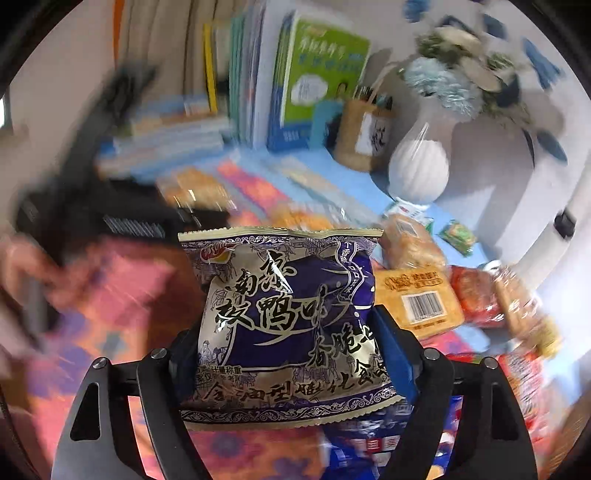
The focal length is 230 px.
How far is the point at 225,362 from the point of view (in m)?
0.081

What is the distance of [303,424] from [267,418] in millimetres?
15

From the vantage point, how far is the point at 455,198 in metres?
0.294

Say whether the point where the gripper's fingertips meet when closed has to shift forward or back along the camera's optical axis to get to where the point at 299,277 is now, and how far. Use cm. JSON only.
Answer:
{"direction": "back", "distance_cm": 3.4}

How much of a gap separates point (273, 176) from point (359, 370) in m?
0.286

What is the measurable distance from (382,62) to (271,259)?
1.374 ft

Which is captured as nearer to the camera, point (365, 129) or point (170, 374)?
point (170, 374)

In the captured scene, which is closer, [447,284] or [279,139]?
[447,284]

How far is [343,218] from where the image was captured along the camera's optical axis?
0.846ft

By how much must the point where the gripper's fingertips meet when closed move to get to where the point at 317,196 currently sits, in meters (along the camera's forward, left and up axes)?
(0.159, -0.028, 0.105)

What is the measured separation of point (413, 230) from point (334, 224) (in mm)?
82

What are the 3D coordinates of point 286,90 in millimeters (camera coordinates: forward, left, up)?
(275, 12, 230)

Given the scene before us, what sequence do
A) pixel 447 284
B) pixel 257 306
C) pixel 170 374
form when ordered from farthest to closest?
pixel 447 284 > pixel 257 306 > pixel 170 374

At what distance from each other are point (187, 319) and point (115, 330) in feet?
0.192

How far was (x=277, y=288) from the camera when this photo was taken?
0.094 m

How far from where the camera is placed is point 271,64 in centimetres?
24.7

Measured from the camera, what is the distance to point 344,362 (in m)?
0.088

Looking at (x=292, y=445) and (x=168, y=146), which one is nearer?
(x=292, y=445)

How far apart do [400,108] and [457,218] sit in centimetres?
20.3

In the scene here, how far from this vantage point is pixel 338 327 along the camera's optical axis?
0.308ft

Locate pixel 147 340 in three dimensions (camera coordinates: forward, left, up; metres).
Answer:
(0.120, 0.098, -0.061)

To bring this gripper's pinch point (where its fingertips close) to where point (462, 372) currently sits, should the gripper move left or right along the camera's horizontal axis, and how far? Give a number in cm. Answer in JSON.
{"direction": "right", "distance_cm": 6.0}

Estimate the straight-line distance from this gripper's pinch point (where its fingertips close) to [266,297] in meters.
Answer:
0.043

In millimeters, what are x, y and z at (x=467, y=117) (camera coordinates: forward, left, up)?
(163, -187, 142)

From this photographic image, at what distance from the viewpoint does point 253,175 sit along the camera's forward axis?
0.285 meters

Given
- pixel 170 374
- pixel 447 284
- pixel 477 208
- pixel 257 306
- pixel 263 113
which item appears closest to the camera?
pixel 170 374

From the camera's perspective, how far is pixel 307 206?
249mm
